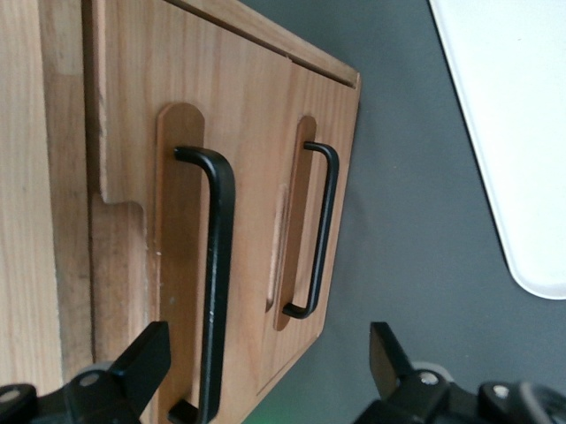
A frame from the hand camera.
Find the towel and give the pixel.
No towel in view, so I can't say.
Pick the nearer of the point at x=374, y=84 and the point at x=229, y=110.
Going with the point at x=229, y=110.
